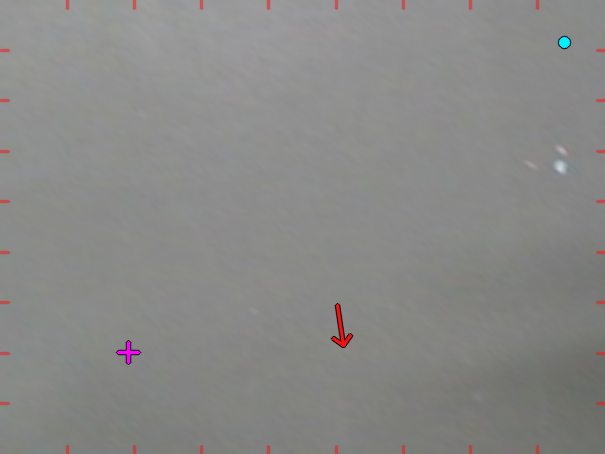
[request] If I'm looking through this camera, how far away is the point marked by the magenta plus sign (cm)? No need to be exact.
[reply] 61 centimetres.
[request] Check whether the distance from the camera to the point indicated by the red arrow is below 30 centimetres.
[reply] No.
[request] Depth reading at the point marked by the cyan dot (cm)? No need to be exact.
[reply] 52 centimetres.
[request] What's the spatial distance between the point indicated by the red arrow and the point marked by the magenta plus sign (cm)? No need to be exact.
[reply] 15 centimetres.
